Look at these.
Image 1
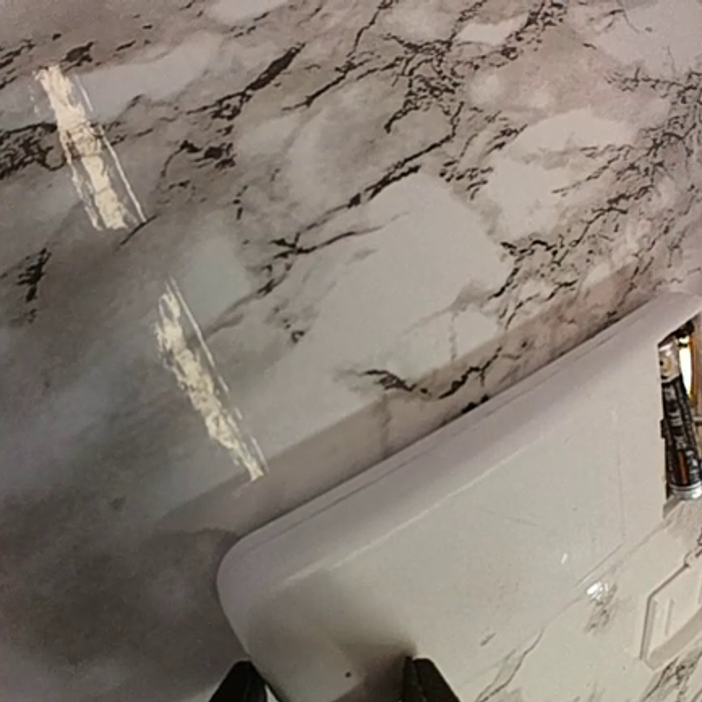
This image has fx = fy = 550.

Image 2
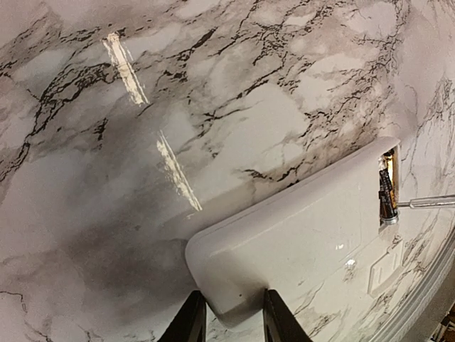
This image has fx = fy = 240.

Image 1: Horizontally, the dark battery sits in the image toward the right.
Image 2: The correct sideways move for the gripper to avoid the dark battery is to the left.
